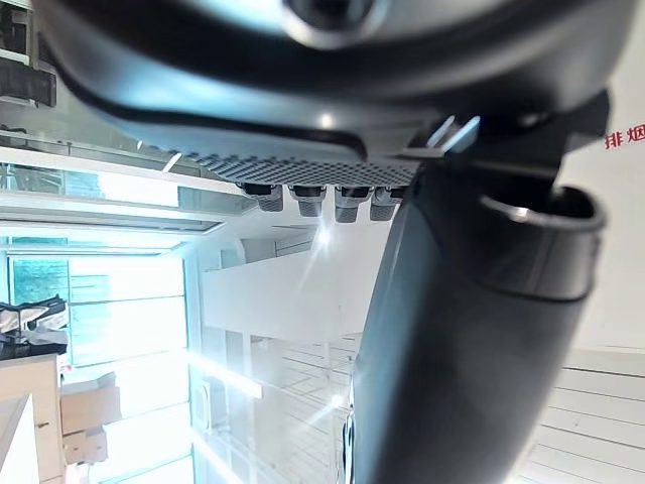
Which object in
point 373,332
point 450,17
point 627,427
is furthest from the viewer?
point 627,427

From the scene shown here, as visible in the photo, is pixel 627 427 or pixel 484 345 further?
pixel 627 427

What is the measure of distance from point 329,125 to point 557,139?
0.035m

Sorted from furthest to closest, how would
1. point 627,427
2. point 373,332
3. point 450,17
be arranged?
point 627,427 → point 373,332 → point 450,17

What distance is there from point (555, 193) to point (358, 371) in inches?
2.09

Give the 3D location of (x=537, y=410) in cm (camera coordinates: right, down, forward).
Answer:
(3.5, 2.7, 5.2)

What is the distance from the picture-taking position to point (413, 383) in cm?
5.4

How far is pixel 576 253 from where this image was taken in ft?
0.141

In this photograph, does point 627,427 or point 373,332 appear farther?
point 627,427

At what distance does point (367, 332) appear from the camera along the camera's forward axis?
73mm

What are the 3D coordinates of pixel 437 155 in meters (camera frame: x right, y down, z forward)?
(0.019, -0.019, 0.055)

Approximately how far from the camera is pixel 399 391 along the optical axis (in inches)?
2.17

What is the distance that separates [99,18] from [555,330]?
0.077m

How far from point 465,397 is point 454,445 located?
11mm

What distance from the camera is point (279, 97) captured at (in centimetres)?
4.4

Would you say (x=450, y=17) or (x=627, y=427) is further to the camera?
(x=627, y=427)

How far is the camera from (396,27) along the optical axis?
0.038m

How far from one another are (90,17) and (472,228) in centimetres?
5.9

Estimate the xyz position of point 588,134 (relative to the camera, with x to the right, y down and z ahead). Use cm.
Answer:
(3.9, -1.9, 4.6)

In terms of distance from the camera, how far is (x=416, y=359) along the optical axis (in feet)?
0.172

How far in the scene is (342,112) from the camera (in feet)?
0.151

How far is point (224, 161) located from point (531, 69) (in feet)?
0.184

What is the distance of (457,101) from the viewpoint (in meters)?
0.045
